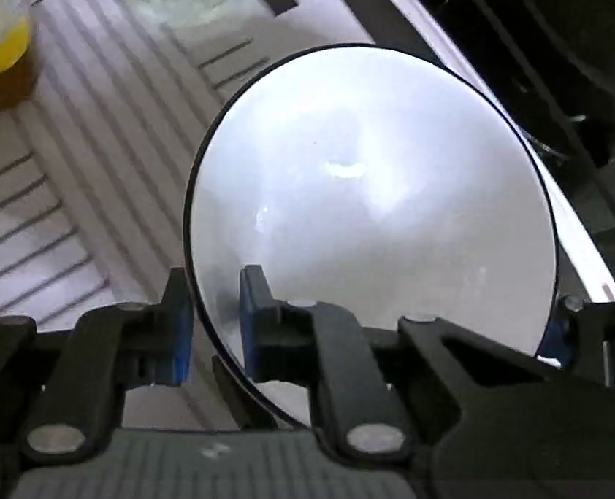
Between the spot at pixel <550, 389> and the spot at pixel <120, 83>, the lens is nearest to the spot at pixel <550, 389>.
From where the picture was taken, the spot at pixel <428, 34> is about 23.8cm away.
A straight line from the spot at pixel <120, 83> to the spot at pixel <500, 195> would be 14.2cm long.
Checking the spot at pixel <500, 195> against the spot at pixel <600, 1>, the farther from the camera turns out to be the spot at pixel <600, 1>.
